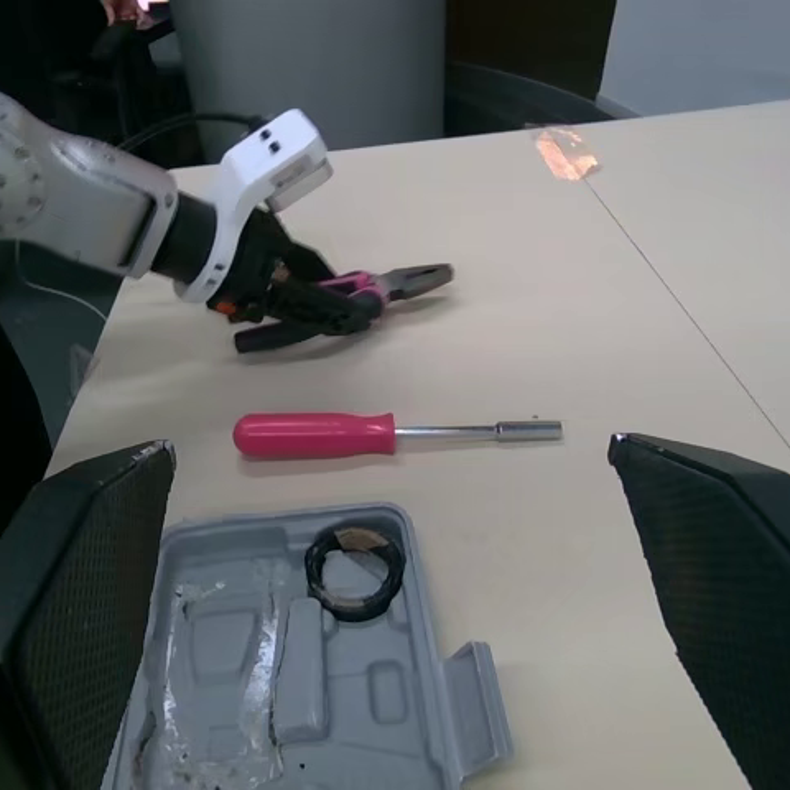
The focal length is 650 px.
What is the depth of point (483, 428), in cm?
36.0
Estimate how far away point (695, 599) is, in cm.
8.1
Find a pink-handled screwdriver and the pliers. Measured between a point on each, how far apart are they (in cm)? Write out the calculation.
Pink-handled screwdriver: at (306, 435), depth ≈ 35.4 cm
Pliers: at (369, 292), depth ≈ 43.4 cm
Offset in the image plane ≈ 9.9 cm
Depth offset = 43.4 - 35.4 = 8.0 cm
Distance = √(offset in the image plane² + depth offset²) = √(9.9² + 8.0²) = 12.7 cm
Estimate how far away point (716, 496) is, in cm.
7.5
